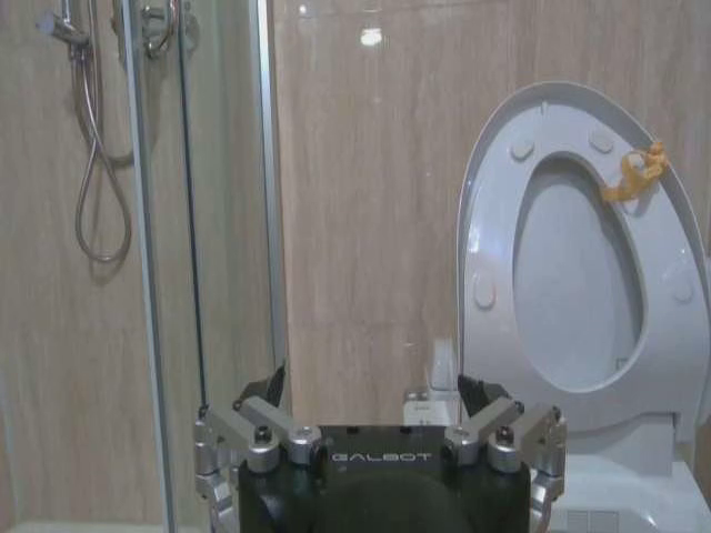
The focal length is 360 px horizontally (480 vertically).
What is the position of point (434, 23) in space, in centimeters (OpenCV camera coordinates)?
(18.0, -46.9, 87.3)

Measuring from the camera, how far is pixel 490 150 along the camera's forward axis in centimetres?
63.6

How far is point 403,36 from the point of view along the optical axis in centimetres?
87.9

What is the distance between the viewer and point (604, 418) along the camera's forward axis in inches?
21.83

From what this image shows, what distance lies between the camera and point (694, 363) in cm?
53.5

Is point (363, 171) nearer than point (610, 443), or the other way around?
point (610, 443)

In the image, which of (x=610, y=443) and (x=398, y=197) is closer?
(x=610, y=443)

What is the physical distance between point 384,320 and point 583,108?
1.762 feet

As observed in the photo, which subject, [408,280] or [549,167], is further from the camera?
[408,280]

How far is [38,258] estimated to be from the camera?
0.994 meters

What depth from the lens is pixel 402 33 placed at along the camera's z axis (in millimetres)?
879

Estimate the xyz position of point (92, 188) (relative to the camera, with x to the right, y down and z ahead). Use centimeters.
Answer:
(-73.9, -18.6, 97.2)

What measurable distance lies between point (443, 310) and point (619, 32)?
2.115 feet

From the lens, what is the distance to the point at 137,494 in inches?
40.75

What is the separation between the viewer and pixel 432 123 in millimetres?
887

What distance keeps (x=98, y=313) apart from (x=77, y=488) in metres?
0.365

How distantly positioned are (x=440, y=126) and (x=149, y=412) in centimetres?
98.9

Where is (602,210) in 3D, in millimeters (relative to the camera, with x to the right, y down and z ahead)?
(425, -90, 627)

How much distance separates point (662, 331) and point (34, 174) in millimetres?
1461

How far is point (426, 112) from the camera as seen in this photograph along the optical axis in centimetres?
88.7

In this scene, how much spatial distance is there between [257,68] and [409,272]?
0.524 metres
